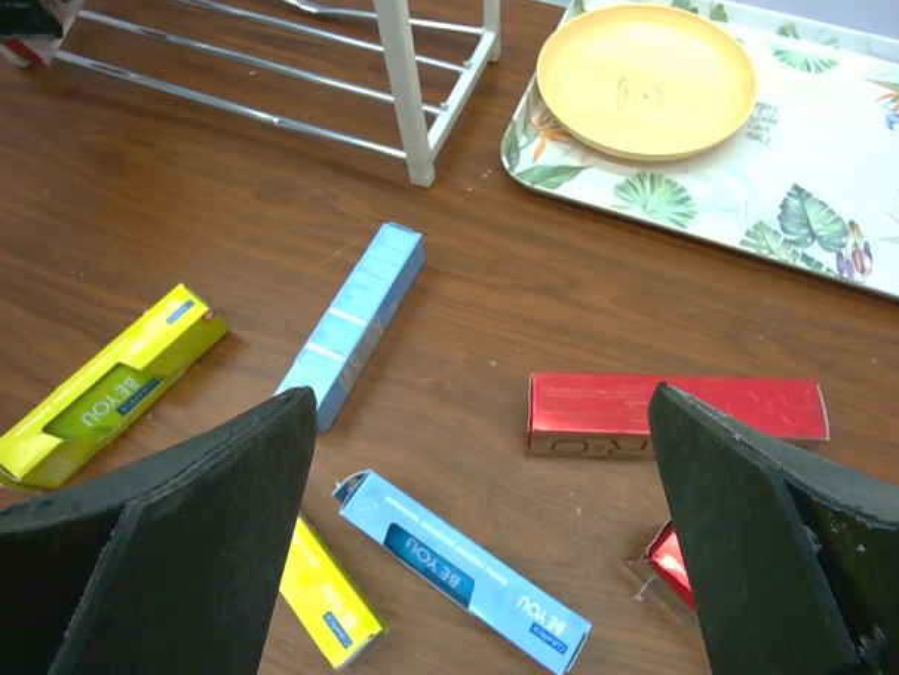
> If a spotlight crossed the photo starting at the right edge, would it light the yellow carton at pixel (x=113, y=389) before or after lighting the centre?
after
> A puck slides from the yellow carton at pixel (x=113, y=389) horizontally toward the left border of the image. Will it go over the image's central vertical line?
no
